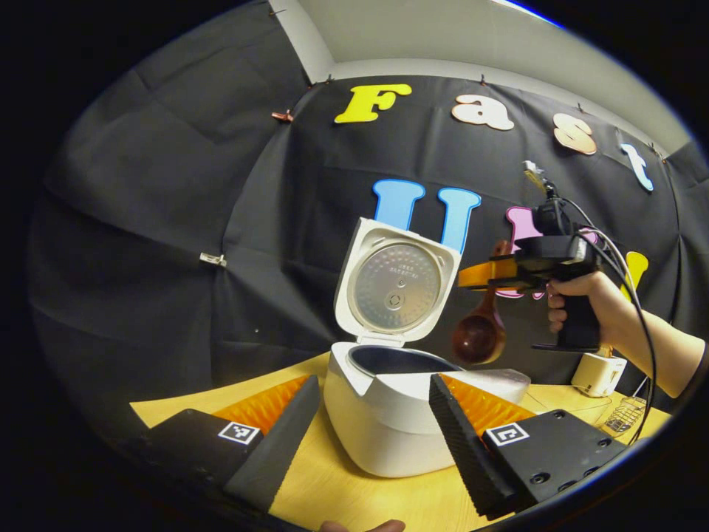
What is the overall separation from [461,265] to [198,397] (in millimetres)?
724

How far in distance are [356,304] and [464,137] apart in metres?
0.732

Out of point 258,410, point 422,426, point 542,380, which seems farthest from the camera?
point 542,380

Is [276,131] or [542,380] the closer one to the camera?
[542,380]

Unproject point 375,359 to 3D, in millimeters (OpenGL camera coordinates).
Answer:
(35, -187, -387)

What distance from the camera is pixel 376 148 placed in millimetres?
733

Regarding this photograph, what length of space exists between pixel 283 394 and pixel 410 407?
0.118 m

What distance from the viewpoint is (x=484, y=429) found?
0.063m

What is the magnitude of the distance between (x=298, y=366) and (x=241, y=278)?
388 millimetres

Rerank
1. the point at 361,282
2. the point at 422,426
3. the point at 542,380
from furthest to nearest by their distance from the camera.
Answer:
the point at 542,380
the point at 361,282
the point at 422,426

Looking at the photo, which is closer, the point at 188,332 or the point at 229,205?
the point at 188,332

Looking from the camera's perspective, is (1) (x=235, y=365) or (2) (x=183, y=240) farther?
(1) (x=235, y=365)

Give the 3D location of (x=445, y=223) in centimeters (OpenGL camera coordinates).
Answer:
(26.6, 14.5, -65.1)

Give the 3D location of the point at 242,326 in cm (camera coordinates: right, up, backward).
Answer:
(-39.2, -23.3, -73.2)

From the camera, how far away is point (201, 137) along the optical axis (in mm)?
537

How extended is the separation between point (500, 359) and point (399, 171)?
78.2 centimetres

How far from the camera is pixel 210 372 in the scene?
611 millimetres

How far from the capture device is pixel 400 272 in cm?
44.8

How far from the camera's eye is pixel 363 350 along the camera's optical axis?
1.244ft

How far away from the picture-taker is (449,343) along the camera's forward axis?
2.146ft

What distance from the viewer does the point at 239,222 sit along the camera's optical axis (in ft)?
2.439

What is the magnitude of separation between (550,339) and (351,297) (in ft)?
2.268

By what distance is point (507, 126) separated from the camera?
1.946 ft
